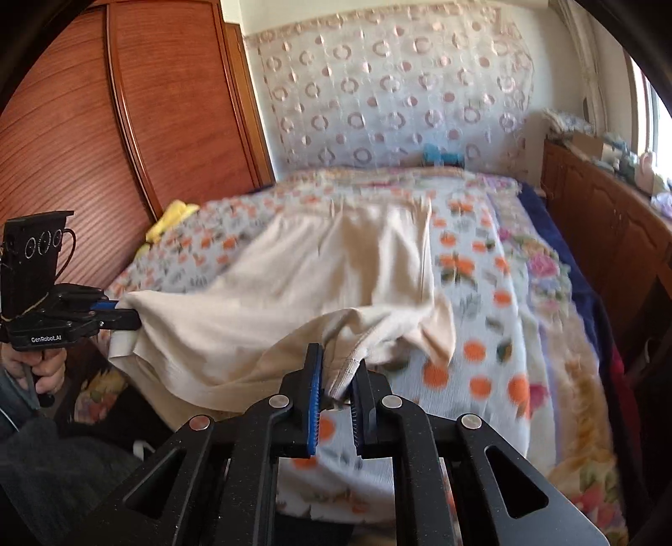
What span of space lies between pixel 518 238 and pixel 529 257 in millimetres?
107

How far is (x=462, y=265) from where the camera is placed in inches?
11.36

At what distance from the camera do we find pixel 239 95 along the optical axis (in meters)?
1.096

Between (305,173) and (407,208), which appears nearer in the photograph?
(407,208)

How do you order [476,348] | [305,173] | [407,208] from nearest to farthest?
[476,348]
[407,208]
[305,173]

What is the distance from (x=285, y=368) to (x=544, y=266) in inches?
33.67

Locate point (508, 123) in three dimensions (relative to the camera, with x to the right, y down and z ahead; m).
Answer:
(1.312, -1.237, 1.322)

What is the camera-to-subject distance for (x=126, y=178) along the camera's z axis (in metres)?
0.694

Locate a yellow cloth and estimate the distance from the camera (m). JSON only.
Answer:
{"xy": [170, 218], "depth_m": 0.767}

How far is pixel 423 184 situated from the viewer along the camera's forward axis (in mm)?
1159

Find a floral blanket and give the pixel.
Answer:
[566,337]

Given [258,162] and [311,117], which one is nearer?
[258,162]

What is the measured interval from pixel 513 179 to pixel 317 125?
1599 millimetres

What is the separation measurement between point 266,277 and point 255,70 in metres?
2.450

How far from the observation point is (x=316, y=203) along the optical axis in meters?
0.465

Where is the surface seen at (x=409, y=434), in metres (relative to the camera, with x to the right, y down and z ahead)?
(0.021, 0.040, 0.062)

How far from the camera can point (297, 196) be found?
1.738ft

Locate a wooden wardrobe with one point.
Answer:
[105, 147]

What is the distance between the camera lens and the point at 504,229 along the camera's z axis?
2.600 feet

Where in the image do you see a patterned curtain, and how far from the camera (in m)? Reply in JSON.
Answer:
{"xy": [399, 92], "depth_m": 1.523}

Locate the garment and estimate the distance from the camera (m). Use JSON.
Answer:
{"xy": [319, 269], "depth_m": 0.293}

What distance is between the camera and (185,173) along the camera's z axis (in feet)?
3.138
